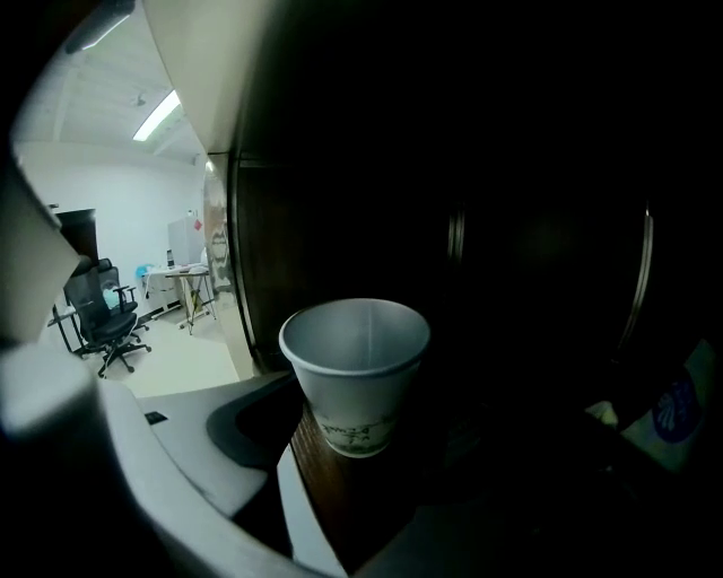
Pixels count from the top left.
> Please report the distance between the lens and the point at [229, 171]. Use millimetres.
126 millimetres.
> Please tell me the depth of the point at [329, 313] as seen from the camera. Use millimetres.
94 millimetres.
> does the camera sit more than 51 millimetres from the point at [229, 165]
Yes.
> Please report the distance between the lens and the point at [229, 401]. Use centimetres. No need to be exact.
4 centimetres.
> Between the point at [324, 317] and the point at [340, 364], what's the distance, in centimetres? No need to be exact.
3 centimetres.
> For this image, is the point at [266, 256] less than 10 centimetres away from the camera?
No.
